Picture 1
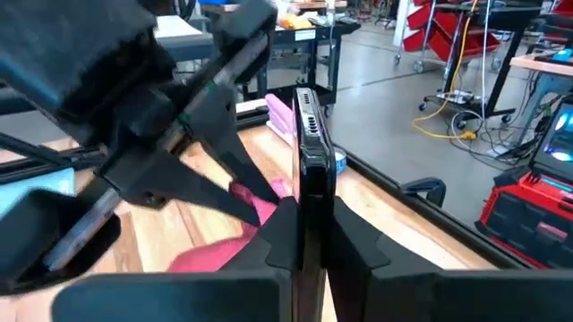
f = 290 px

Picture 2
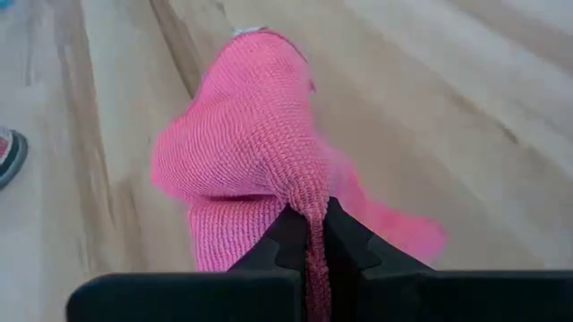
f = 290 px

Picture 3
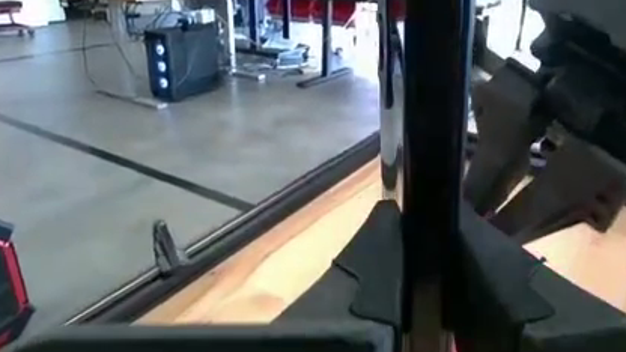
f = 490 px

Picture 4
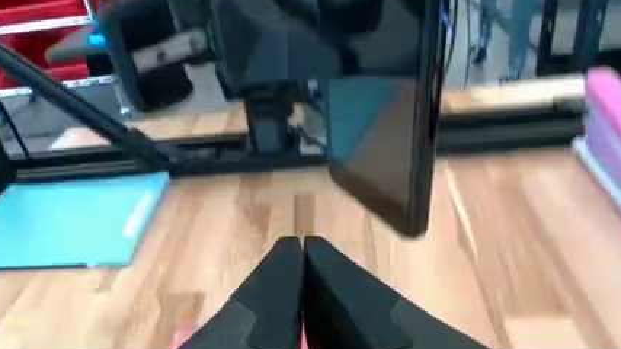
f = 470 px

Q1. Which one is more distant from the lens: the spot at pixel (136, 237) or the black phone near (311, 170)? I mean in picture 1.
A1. The spot at pixel (136, 237)

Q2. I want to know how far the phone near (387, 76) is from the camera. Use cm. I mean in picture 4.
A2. 21.0 cm

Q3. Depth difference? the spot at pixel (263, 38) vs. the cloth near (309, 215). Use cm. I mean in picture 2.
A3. 5.2 cm

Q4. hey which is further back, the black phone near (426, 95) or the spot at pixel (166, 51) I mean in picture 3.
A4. The spot at pixel (166, 51)

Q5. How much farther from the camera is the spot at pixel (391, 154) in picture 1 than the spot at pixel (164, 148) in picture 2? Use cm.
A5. 217.8 cm

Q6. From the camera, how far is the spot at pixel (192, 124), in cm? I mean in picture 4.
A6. 71.3 cm

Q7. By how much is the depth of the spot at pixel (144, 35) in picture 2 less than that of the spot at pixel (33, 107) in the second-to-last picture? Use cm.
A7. 328.8 cm

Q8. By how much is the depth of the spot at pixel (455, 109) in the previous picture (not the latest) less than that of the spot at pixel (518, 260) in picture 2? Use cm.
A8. 5.7 cm

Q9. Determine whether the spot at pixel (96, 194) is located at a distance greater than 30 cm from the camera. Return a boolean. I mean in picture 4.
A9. True

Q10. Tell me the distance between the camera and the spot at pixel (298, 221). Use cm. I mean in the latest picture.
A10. 47.5 cm

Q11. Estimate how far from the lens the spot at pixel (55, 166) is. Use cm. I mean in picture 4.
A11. 61.2 cm

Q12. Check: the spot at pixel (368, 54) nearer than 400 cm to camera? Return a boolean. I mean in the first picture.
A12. False

